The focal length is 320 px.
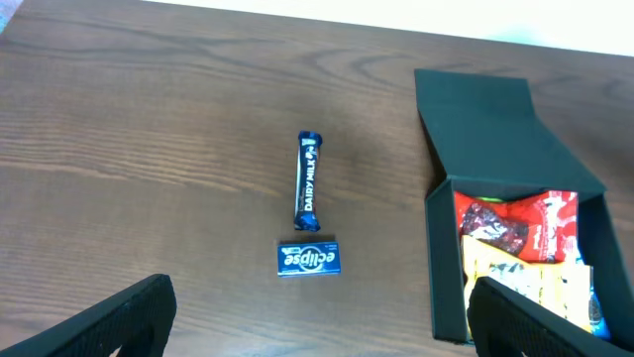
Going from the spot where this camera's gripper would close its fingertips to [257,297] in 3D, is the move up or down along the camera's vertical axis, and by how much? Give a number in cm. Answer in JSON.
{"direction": "down", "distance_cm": 11.3}

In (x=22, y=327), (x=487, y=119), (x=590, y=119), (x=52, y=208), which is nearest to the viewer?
(x=22, y=327)

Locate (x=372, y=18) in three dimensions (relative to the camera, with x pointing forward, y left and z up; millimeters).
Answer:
(584, -98, 292)

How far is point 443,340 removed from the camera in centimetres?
37.1

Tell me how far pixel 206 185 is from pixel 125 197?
0.360 feet

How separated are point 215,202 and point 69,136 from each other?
246 millimetres

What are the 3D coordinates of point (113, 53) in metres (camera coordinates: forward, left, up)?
(0.535, 0.346, 0.211)

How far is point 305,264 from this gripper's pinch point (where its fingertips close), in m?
0.308

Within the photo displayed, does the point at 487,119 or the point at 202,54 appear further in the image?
the point at 202,54

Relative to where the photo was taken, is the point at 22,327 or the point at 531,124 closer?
the point at 22,327

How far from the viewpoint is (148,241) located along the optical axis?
1.370 ft

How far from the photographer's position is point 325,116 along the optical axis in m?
0.508

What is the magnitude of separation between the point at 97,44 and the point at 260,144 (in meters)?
0.343

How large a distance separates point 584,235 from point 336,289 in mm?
327

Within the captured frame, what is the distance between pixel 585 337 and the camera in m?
0.061

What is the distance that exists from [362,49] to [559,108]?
0.351 metres

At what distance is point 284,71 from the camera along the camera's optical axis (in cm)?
53.9

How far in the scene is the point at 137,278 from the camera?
399mm

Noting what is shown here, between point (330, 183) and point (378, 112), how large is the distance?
0.149 meters

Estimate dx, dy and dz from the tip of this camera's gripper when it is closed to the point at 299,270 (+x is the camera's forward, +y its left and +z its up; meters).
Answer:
(0.296, 0.023, -0.077)

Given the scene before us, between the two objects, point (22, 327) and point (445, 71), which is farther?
point (445, 71)

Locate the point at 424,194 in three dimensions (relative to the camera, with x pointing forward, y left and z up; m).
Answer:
(0.465, -0.152, -0.023)

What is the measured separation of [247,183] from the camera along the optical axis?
45.6cm

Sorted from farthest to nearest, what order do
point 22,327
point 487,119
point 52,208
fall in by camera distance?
point 487,119, point 52,208, point 22,327

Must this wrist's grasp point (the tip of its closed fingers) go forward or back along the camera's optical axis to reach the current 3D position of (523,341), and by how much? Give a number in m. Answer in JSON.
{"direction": "back", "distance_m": 0.024}

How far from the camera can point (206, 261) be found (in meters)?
0.412

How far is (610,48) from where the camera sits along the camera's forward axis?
1.954ft
